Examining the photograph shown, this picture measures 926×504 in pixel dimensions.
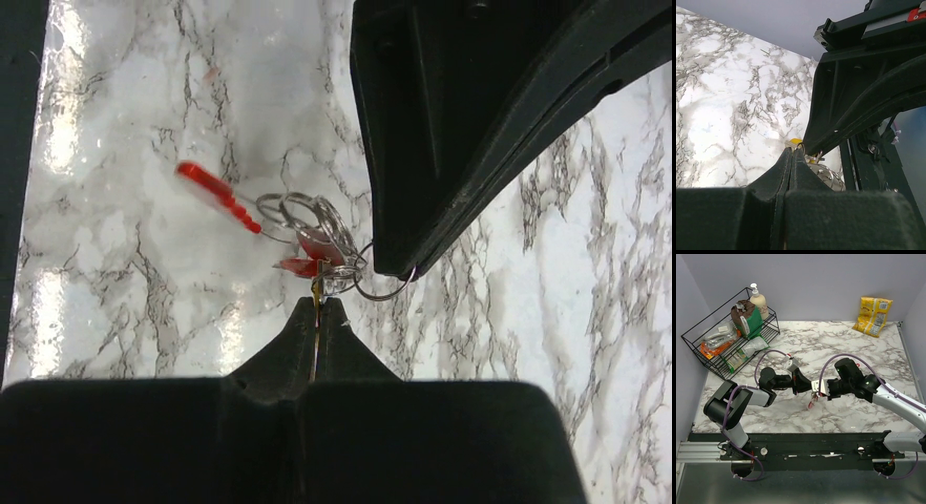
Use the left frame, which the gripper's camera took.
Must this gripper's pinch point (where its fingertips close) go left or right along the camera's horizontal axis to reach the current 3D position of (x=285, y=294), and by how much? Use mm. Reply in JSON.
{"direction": "left", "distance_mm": 32}

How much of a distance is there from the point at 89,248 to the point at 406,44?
0.220 m

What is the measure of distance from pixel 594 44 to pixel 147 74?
0.247 meters

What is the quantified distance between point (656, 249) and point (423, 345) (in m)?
0.302

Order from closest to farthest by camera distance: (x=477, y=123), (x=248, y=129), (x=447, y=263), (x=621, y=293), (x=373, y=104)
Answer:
(x=477, y=123) → (x=373, y=104) → (x=248, y=129) → (x=447, y=263) → (x=621, y=293)

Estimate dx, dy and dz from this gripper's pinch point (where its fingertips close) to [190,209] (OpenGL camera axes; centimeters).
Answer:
(-9.0, 4.9, -11.9)

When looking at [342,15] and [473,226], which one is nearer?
[342,15]

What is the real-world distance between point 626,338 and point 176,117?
477mm

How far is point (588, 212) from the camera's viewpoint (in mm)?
398

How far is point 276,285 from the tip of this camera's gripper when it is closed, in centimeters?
14.9

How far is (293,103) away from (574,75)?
0.708ft

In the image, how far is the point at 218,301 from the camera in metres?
0.279

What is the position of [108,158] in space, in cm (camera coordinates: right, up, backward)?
(-14.0, 5.9, -24.9)

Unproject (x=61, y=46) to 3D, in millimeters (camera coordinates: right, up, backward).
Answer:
(-160, 120, -236)

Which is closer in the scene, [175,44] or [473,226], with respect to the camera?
[175,44]

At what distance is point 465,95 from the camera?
114mm

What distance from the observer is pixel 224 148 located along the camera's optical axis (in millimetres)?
273

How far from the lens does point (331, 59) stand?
29.4 cm

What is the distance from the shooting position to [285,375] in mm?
81

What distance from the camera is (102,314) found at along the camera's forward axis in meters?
0.254

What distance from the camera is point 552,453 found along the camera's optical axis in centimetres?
3.0

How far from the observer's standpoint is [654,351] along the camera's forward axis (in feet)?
1.483

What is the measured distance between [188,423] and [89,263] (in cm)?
25.9

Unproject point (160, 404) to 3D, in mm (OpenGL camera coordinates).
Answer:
(-14, -12, -33)

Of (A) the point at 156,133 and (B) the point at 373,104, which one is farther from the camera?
(A) the point at 156,133

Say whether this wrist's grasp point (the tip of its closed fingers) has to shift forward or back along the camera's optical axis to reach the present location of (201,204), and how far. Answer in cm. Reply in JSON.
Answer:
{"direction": "forward", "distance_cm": 12.1}

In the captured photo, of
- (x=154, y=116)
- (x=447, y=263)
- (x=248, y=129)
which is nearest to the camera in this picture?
(x=154, y=116)
